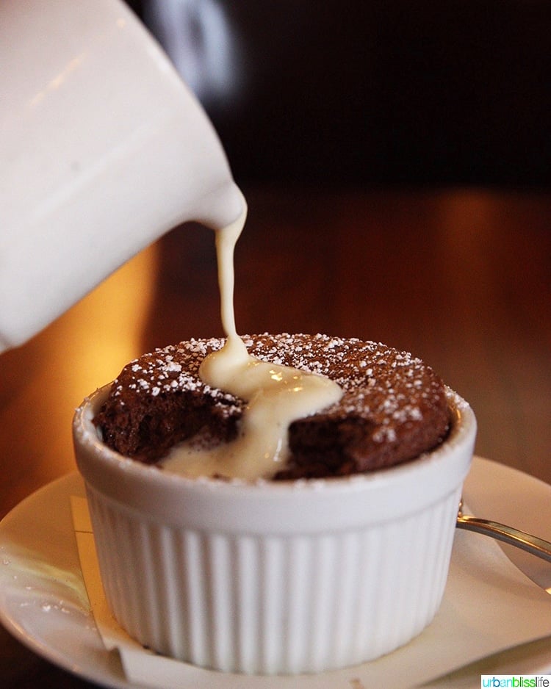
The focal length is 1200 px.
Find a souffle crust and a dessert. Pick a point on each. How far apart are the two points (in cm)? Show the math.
Souffle crust: at (320, 439), depth ≈ 27.3 cm
Dessert: at (286, 527), depth ≈ 25.4 cm
Difference in the image plane ≈ 1.9 cm
Depth difference = 27.3 - 25.4 = 1.9 cm
Total distance = √(difference in the image plane² + depth difference²) = √(1.9² + 1.9²) = 2.7 cm
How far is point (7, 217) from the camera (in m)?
0.241
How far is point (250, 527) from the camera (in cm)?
25.4
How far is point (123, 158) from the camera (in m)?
0.246
